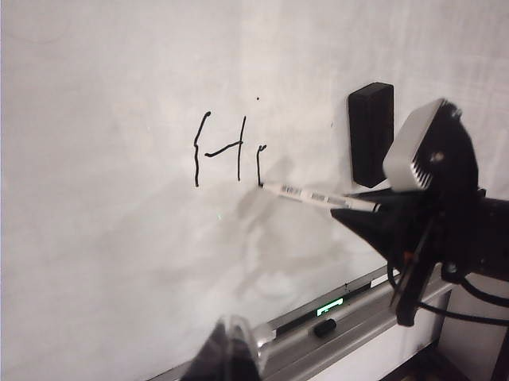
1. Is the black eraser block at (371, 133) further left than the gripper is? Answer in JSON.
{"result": false}
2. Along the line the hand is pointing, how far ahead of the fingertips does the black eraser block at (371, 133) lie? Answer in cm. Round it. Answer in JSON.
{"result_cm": 34}
